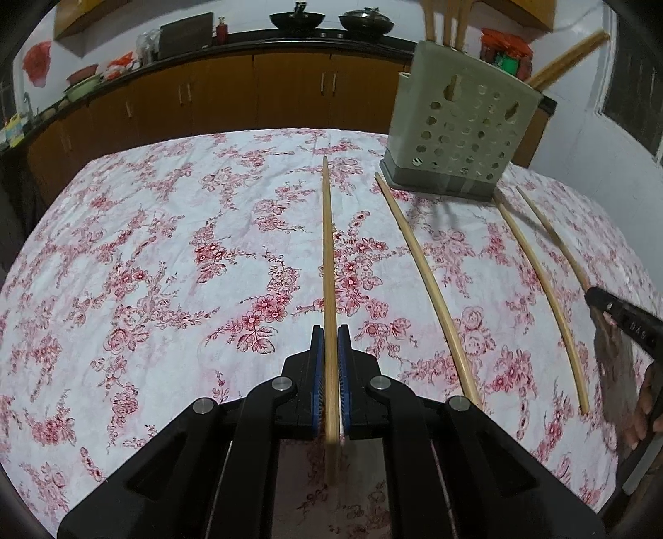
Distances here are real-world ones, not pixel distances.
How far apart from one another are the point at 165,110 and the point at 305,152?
1.38 m

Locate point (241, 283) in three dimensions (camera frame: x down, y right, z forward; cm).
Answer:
(0.9, -5.4, 14.9)

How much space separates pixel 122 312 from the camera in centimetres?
12.3

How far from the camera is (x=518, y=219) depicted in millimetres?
234

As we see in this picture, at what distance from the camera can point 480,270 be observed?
0.570ft

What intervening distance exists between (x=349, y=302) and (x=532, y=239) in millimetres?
224

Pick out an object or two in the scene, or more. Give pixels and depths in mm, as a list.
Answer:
- floral tablecloth [165,248]: 161 mm
- chopstick [328,248]: 172 mm
- perforated utensil holder [460,123]: 175 mm

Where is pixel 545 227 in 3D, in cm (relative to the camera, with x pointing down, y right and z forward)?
(-5.3, 27.1, 23.6)

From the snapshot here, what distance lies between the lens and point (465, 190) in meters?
0.24

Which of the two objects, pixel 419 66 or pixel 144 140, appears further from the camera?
pixel 144 140

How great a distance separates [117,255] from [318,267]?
16.2 cm

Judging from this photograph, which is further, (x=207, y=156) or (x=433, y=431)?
(x=207, y=156)

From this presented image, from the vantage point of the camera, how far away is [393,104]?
45.03 inches

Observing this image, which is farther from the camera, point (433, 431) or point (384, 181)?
point (384, 181)

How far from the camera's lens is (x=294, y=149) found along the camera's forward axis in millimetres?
268

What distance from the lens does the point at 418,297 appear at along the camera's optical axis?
0.505ft

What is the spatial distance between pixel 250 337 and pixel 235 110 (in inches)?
54.72

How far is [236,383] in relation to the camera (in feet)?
0.37
